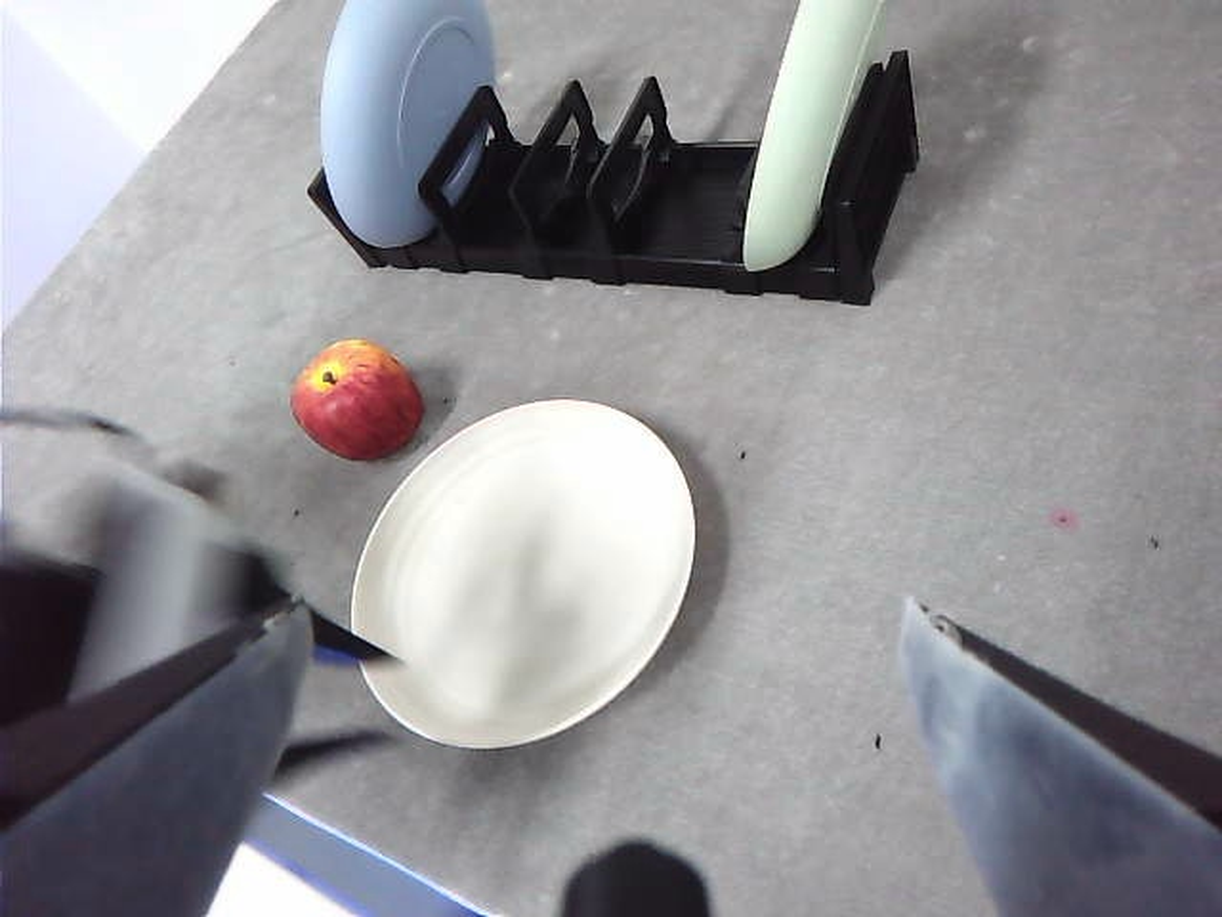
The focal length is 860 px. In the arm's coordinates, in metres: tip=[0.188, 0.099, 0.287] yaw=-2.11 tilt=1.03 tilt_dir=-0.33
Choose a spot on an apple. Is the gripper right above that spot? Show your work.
Apple: at (358, 402)
Spot straight below the gripper: (845, 905)
Offset right in the image ≈ -0.245 m
Offset up in the image ≈ 0.275 m
Image right, in the arm's axes = (cos(yaw), sin(yaw)) = (cos(-2.11), sin(-2.11)) = (-0.513, -0.858)
Image up, in the arm's axes = (-sin(yaw), cos(yaw)) = (0.858, -0.513)
Move = offset right × image right + offset up × image up = -0.245 × (-0.513, -0.858) + 0.275 × (0.858, -0.513) = (0.362, 0.069) m
New position = tip + move = (0.188, 0.099) + (0.362, 0.069) = (0.550, 0.168) m
Distance to move = √(0.362² + 0.069²) = 0.369 m
Lined up (within 0.02 m)? 0.369 ≥ 0.02, so no
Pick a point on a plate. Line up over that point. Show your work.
Plate: at (524, 572)
Spot straight below the gripper: (845, 905)
Offset right in the image ≈ -0.153 m
Offset up in the image ≈ 0.173 m
Image right, in the arm's axes = (cos(yaw), sin(yaw)) = (cos(-2.11), sin(-2.11)) = (-0.513, -0.858)
Image up, in the arm's axes = (-sin(yaw), cos(yaw)) = (0.858, -0.513)
Move = offset right × image right + offset up × image up = -0.153 × (-0.513, -0.858) + 0.173 × (0.858, -0.513) = (0.227, 0.043) m
New position = tip + move = (0.188, 0.099) + (0.227, 0.043) = (0.415, 0.142) m
Distance to move = √(0.227² + 0.043²) = 0.231 m
Lined up before moving (within 0.02 m)? 0.231 ≥ 0.02, so no
